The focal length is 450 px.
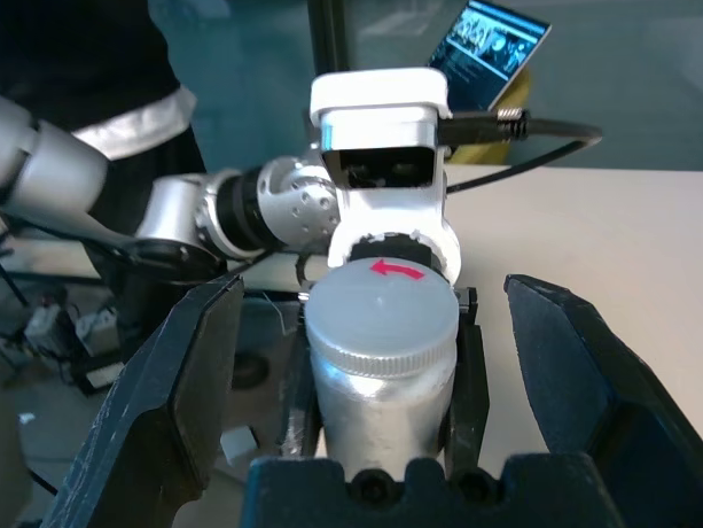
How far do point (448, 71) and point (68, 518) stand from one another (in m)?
0.854

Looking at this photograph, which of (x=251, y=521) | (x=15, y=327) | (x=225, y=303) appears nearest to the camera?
(x=251, y=521)

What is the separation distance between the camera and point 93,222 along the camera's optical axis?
314 mm

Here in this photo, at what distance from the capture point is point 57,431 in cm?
130.2

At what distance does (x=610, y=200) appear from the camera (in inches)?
23.28

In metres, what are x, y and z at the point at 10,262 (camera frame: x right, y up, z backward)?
(-1.288, 0.007, -1.646)

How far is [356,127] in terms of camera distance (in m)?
0.169

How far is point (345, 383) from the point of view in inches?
5.55

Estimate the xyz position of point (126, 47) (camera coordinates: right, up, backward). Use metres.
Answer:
(-0.400, 0.385, -0.781)

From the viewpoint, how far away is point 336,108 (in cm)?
17.1

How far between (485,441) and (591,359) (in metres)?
0.275

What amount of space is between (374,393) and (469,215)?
480 millimetres

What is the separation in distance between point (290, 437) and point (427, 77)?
5.47 inches

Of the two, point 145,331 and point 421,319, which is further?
point 145,331

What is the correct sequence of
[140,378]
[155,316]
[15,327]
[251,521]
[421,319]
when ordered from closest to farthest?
[251,521]
[140,378]
[421,319]
[155,316]
[15,327]

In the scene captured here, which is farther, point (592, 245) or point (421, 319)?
point (592, 245)

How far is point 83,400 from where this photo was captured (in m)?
1.384

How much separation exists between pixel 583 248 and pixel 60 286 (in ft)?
5.898

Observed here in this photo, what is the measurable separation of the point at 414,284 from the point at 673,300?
15.71 inches

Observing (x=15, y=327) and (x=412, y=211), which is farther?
(x=15, y=327)

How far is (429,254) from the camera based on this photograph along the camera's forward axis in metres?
0.212

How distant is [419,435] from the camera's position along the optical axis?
153mm

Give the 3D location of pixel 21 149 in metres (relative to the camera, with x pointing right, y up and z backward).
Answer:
(-0.209, 0.072, -0.276)
